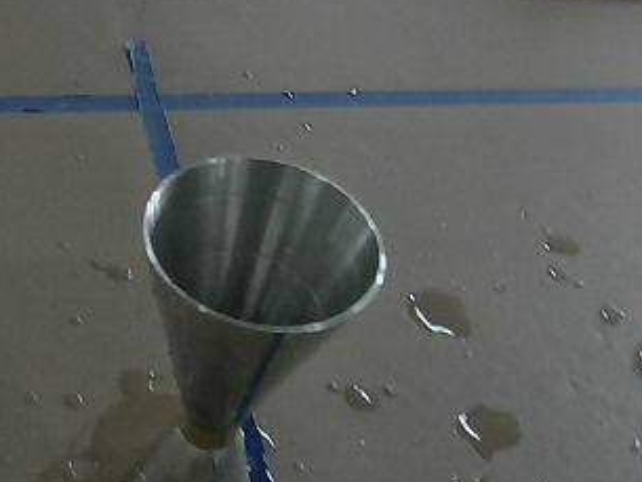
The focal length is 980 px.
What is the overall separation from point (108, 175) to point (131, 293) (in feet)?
0.209

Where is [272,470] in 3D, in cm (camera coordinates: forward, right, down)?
(29.1, -1.5, 6.9)

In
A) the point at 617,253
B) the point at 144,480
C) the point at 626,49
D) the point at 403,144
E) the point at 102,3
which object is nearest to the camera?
the point at 144,480

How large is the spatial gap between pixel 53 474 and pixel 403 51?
29.5 centimetres

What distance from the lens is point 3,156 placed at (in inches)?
14.68

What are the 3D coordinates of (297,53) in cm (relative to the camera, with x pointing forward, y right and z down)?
(47.2, -1.1, -8.9)

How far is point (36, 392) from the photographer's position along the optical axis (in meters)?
0.294

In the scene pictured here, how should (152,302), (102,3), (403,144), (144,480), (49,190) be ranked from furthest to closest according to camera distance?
(102,3)
(403,144)
(49,190)
(152,302)
(144,480)

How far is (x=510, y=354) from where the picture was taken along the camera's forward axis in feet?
1.148

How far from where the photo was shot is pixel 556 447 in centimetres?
32.3

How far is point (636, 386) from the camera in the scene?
35.1 cm

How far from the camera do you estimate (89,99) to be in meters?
0.412

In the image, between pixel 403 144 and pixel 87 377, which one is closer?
pixel 87 377

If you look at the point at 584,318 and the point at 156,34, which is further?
the point at 156,34

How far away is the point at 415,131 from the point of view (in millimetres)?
443

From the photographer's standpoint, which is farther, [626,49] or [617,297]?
[626,49]

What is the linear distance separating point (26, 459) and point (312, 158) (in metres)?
0.186

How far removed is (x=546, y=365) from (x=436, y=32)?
0.222m

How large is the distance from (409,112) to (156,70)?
0.116 metres

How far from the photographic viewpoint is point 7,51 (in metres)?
0.426

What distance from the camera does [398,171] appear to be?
41.8 centimetres

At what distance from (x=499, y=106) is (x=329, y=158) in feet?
0.335

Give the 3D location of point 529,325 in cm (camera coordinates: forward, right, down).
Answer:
(36.3, 7.5, 3.1)
